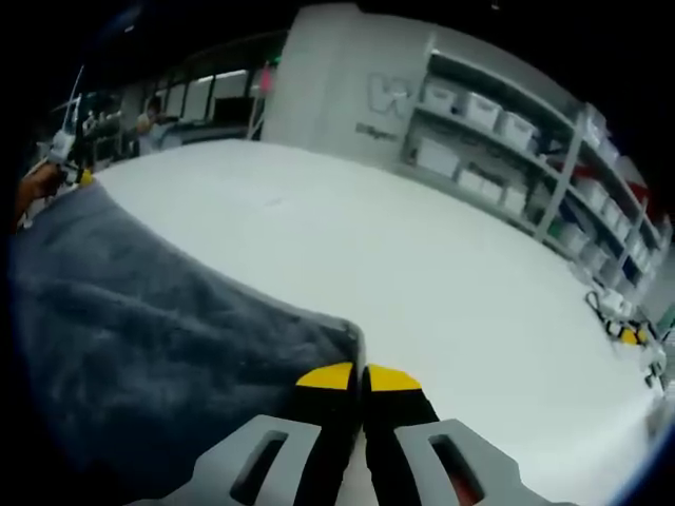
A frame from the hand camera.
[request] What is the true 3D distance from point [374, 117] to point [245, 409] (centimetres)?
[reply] about 296.4 centimetres
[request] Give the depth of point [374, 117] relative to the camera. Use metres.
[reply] about 2.349 metres
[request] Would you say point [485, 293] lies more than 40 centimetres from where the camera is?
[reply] no
